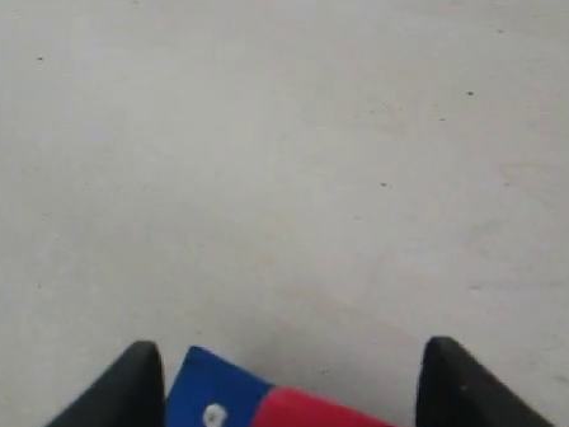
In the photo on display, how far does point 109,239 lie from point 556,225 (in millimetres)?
163

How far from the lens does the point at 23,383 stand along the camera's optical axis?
0.757 feet

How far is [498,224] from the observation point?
0.172 metres

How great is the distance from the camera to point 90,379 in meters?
0.216

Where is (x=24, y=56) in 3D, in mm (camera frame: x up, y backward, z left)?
(88, -356, 145)

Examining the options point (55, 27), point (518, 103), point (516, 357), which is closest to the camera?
point (516, 357)

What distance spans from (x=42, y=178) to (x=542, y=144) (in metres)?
0.215

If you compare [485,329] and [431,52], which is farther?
[431,52]

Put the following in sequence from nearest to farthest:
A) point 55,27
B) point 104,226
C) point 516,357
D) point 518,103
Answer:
1. point 516,357
2. point 518,103
3. point 104,226
4. point 55,27

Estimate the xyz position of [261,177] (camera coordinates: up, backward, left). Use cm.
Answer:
(1.3, -22.4, 0.8)

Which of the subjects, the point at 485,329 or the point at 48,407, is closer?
the point at 485,329

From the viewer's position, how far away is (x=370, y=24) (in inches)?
9.28

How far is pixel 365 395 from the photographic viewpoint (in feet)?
0.545

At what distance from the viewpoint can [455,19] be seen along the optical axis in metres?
0.217

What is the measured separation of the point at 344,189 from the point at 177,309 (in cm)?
6.9

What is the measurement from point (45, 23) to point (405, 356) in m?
0.299

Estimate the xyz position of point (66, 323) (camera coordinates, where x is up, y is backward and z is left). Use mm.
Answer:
(-41, -235, 81)

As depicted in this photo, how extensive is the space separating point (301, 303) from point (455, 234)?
0.050 meters

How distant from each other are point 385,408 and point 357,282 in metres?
0.038

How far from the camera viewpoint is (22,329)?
245mm

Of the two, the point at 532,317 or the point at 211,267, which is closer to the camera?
the point at 532,317

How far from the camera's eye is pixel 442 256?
175mm

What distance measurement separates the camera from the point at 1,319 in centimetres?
25.4
